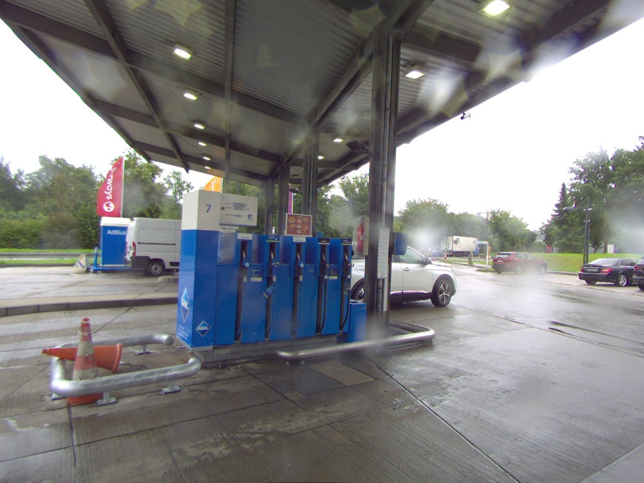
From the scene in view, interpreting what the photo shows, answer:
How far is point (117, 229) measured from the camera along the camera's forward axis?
61.0 ft

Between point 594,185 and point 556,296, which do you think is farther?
point 594,185

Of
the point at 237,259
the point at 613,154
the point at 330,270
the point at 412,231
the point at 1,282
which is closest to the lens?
the point at 237,259

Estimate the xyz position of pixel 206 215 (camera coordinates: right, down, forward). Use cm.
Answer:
(-135, -29, 459)

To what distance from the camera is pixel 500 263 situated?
30403 mm

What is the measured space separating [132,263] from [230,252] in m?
13.5

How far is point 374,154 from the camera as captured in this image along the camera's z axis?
6519 mm

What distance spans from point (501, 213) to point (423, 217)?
1633cm

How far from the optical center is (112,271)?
1825 cm

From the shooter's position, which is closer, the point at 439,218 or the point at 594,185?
the point at 594,185

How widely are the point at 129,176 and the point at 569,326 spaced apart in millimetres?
40570

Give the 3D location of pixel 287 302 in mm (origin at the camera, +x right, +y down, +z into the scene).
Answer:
(-457, 781, 5225)

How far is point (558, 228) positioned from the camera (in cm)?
4675

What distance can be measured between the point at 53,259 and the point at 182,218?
21.5 meters

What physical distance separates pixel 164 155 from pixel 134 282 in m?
11.6

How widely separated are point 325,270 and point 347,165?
1490 cm

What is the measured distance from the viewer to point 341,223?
197 ft

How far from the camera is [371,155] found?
6.43 m

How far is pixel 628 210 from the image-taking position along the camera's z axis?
160 ft

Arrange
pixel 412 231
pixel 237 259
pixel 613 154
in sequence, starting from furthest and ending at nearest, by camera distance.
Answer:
pixel 412 231 > pixel 613 154 > pixel 237 259

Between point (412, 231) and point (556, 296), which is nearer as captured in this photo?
point (556, 296)

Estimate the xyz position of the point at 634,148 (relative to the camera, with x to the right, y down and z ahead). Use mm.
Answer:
(33510, -9568, 43599)

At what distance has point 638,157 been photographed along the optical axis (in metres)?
43.9
